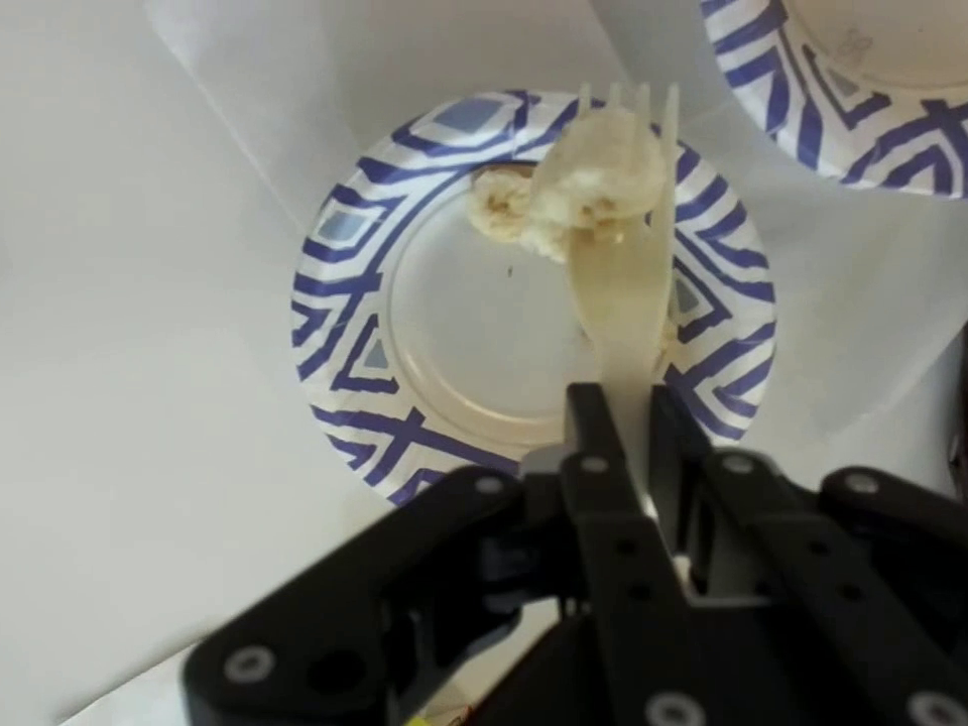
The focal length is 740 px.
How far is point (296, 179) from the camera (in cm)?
24.9
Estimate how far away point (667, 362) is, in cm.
25.9
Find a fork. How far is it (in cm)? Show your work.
Location: (622, 273)
Endpoints: (572, 289), (670, 293)
Span in the image = sqrt((670 - 572)^2 + (293 - 289)^2) = 98 px
Physical span: about 2.3 cm
Distance from the camera = focal length * physical span / span in the image = 740 * 2.3 / 98 = 17.4 cm
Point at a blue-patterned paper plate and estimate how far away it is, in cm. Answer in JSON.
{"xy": [443, 351], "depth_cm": 26.7}
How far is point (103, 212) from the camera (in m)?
0.261
